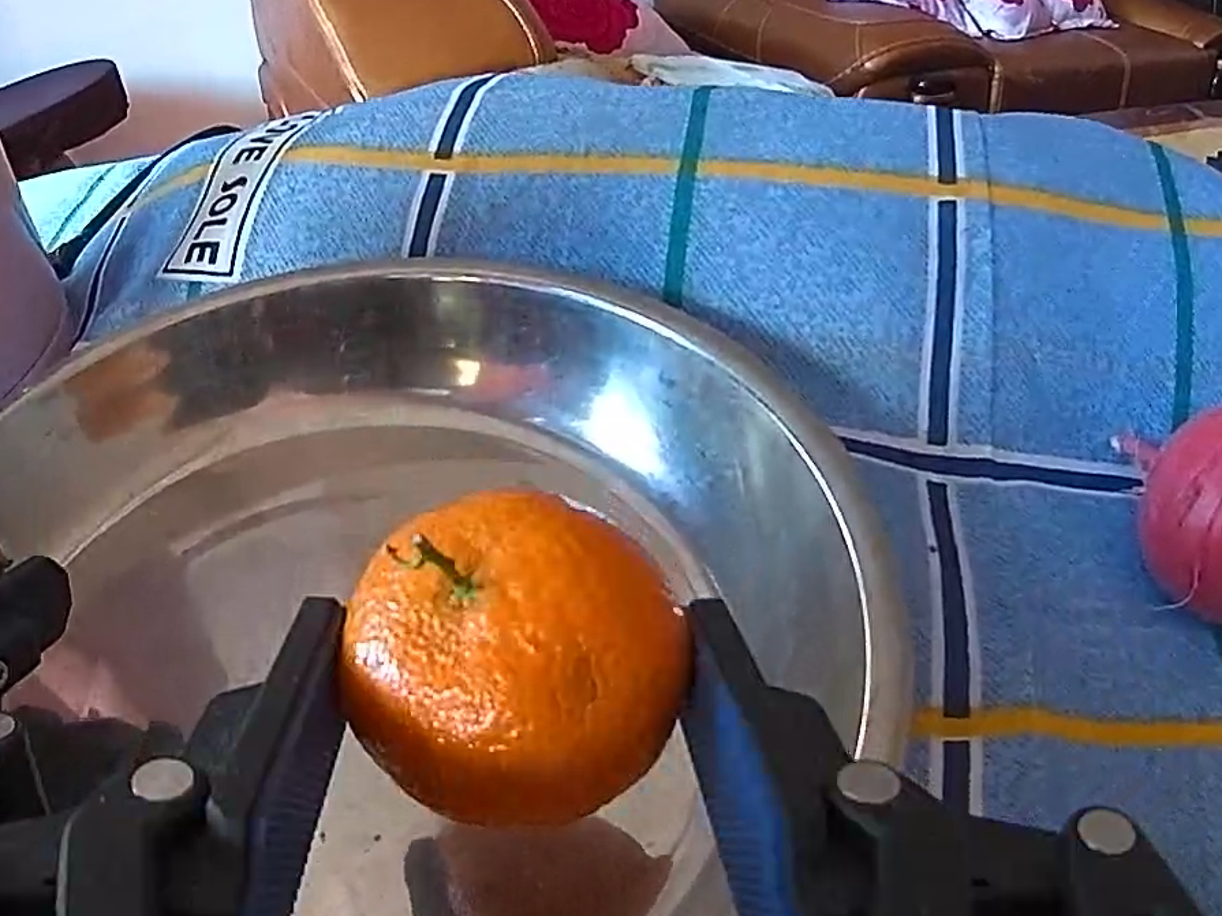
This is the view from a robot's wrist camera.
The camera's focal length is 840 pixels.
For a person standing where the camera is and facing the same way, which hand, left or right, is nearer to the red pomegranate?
Right

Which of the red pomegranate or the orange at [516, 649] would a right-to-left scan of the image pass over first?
The red pomegranate

